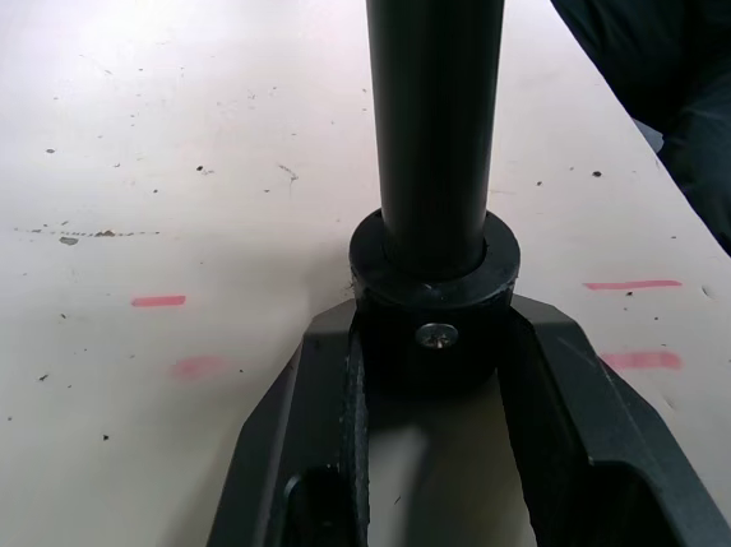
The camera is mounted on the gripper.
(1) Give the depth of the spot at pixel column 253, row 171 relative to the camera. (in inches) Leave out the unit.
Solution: 5.6
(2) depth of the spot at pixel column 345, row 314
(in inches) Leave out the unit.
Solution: 3.4
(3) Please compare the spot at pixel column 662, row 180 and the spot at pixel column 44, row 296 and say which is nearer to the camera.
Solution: spot at pixel column 44, row 296
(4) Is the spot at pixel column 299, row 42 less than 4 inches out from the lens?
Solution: No
